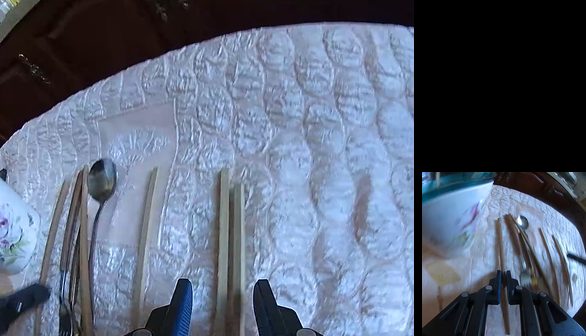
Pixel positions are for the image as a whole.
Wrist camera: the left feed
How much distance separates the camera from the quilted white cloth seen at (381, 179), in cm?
13.6
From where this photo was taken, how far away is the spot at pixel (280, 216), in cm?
15.0
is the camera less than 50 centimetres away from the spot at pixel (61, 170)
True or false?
True
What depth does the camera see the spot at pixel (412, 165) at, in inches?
5.1
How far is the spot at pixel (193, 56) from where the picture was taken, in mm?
214
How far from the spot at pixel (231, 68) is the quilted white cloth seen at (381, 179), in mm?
140
